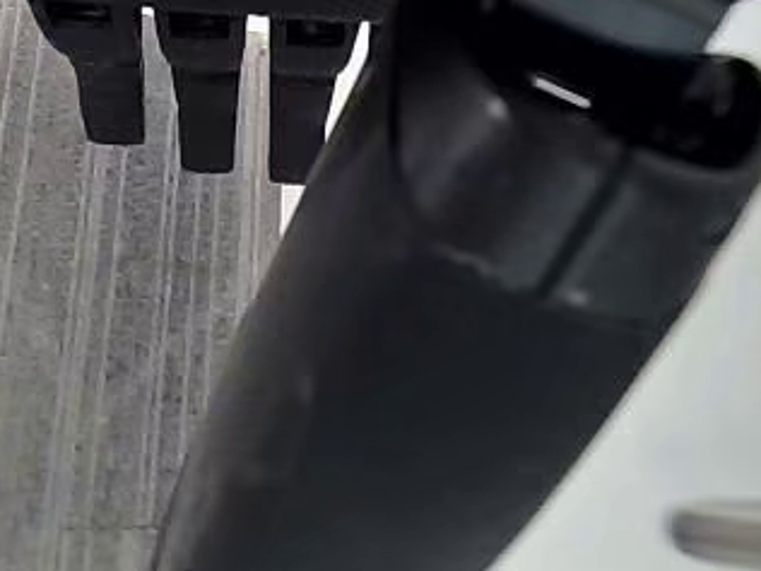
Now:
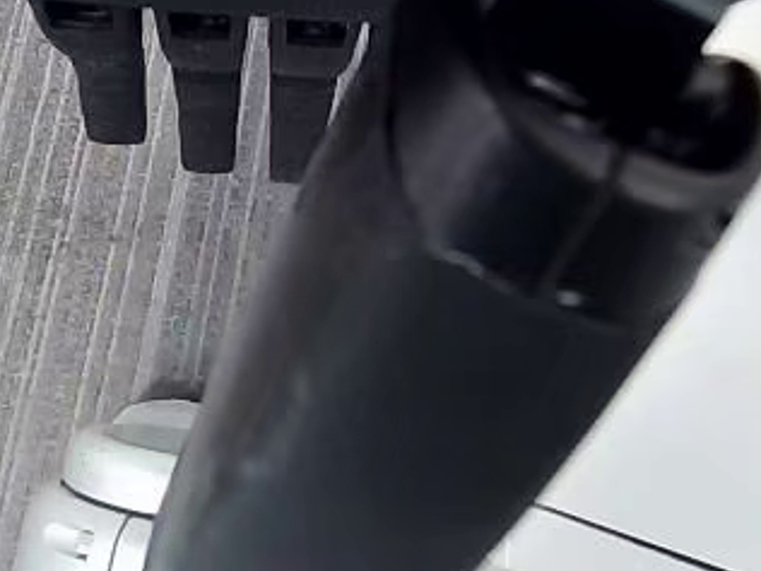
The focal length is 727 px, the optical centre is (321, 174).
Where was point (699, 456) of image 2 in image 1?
hidden
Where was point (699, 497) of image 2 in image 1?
hidden
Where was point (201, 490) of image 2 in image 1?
on the gripper
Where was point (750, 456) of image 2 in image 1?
hidden
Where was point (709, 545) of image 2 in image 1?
hidden
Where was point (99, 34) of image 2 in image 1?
on the gripper
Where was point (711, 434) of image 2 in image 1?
hidden
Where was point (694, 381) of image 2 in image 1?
hidden
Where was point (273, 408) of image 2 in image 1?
on the gripper
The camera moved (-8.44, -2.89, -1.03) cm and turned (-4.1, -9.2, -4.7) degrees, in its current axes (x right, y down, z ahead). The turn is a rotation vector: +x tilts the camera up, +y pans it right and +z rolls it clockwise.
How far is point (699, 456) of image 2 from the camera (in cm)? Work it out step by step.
Same point in image 1: hidden, so can't triangulate
Estimated depth ≈ 33.9 cm
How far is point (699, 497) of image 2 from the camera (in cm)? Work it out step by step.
Same point in image 1: hidden, so can't triangulate
Estimated depth ≈ 33.5 cm
